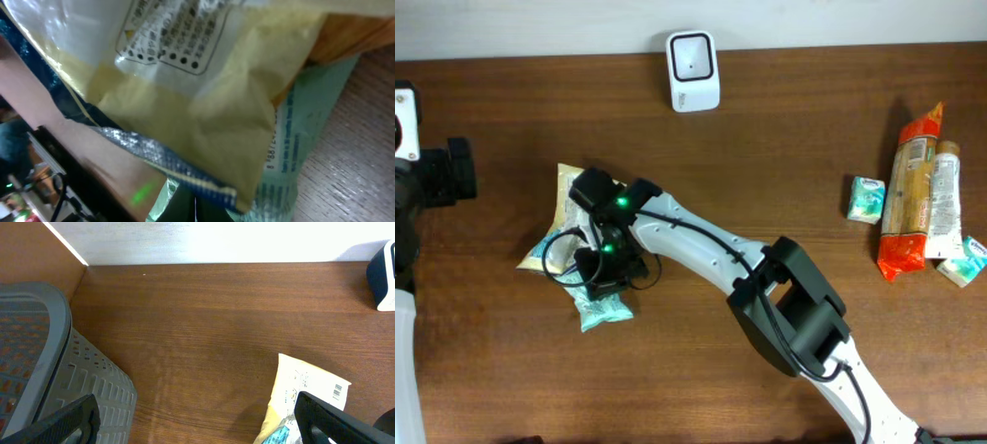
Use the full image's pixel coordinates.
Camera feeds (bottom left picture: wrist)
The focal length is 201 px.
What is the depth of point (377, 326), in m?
0.413
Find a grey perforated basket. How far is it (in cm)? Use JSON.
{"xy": [55, 370], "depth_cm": 17.6}
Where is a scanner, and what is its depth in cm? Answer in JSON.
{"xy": [385, 277], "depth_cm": 40.4}
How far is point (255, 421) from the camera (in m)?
0.377
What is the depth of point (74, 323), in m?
0.564
